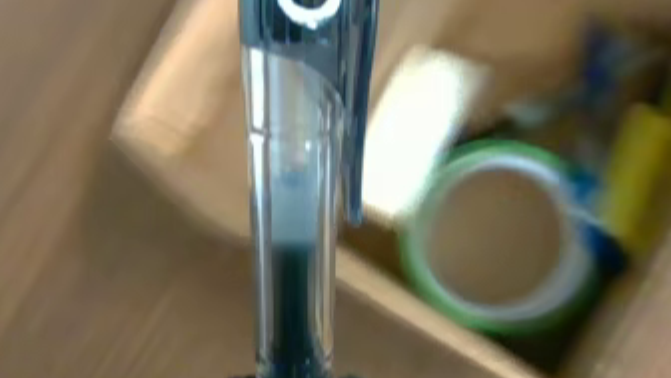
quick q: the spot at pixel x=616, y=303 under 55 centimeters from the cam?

Yes

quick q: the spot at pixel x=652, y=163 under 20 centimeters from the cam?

No

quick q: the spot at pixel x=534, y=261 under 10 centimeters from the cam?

No

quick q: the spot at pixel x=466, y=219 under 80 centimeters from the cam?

Yes

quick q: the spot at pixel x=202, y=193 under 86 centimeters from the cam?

Yes

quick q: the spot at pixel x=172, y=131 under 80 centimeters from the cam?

Yes

